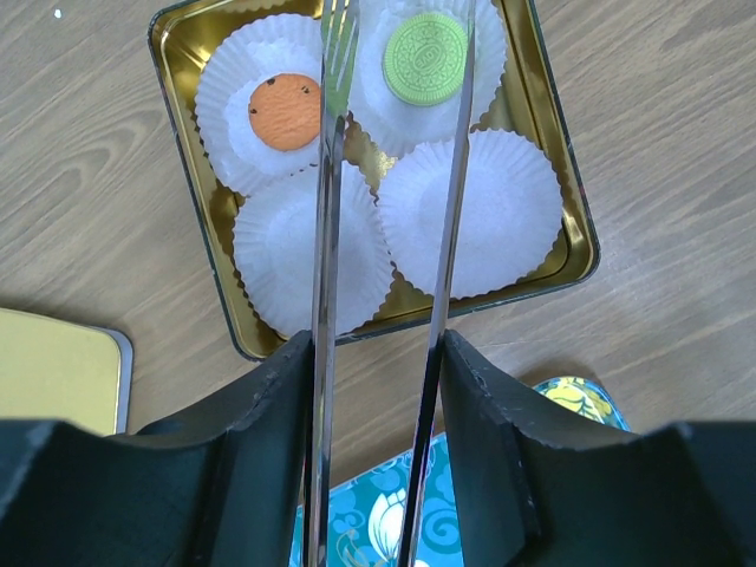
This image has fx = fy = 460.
Someone directly behind the camera, looking where it looks, wants to face the gold tin at [187, 30]. Should they turn left or right? left
If the gripper swept sideways toward the orange cookie at [285, 105], which of its sides, right or left, would the gripper reach first, as seen from the camera? right
